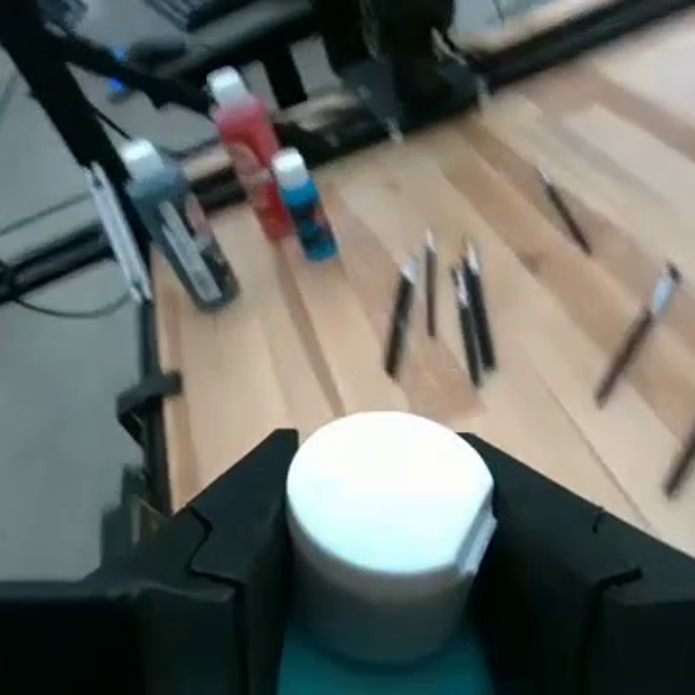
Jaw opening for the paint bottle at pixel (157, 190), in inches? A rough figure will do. 2 in.
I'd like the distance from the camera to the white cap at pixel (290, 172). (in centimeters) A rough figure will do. 54 cm.
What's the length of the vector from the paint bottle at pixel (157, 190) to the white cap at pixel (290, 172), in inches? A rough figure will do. 5 in.
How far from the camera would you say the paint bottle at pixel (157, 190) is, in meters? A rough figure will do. 0.51 m.
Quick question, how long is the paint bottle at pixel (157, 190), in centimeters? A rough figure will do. 16 cm.
